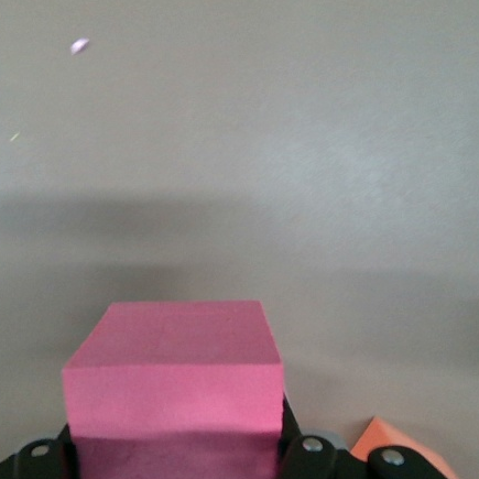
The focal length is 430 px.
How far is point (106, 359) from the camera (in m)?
0.115
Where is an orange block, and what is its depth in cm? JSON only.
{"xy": [380, 434], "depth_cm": 31.9}
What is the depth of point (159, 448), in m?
0.113
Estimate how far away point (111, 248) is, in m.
0.321
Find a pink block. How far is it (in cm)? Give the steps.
Location: (174, 384)
Edges: (66, 405), (281, 405)
Size in the image = 281 − 66 = 215 px
Actual size ≈ 5.7 cm
Distance = focal length × actual size / size in the image = 430 × 5.7 / 215 = 11.4 cm
